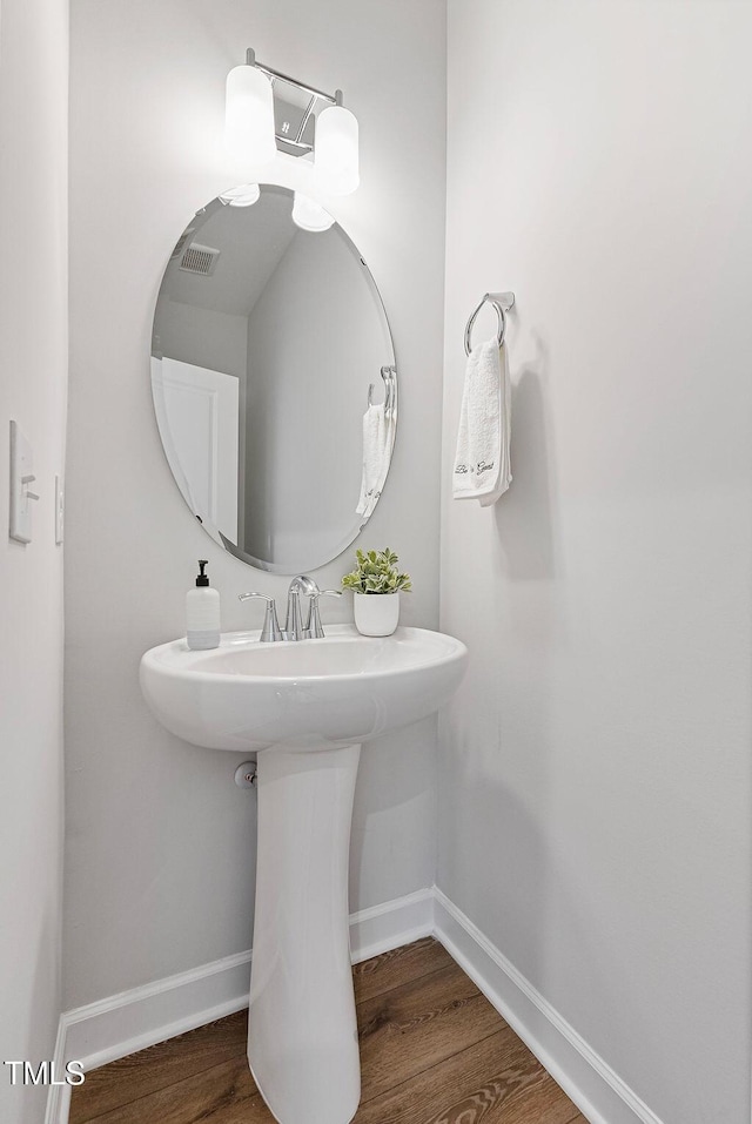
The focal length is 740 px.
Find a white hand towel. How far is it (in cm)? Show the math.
Location: (484, 428)
Edge pixels: (481, 505), (490, 340)
Size in pixels = √((490 - 481)² + (505 - 340)²) = 165 px
Physical size ≈ 33.0 cm
Distance = focal length · physical size / size in pixels = 740 · 33.0 / 165 = 148.0 cm
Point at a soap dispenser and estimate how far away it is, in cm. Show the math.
Location: (202, 613)
Edge pixels: (202, 558), (202, 647)
Size in pixels = 647 - 558 = 89 px
Physical size ≈ 16.6 cm
Distance = focal length · physical size / size in pixels = 740 · 16.6 / 89 = 138.0 cm
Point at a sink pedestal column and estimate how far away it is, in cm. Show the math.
Location: (304, 940)
Edge pixels: (304, 753), (304, 1123)
Size in pixels = 1123 - 753 = 370 px
Physical size ≈ 65.8 cm
Distance = focal length · physical size / size in pixels = 740 · 65.8 / 370 = 131.6 cm
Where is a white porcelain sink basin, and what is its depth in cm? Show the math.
Location: (301, 686)
Edge pixels: (146, 698), (463, 672)
Size in pixels = √((463 - 146)² + (698 - 672)²) = 318 px
Physical size ≈ 50.5 cm
Distance = focal length · physical size / size in pixels = 740 · 50.5 / 318 = 117.5 cm
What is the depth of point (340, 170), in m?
1.535
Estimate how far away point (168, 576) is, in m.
1.439
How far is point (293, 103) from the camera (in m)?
1.547
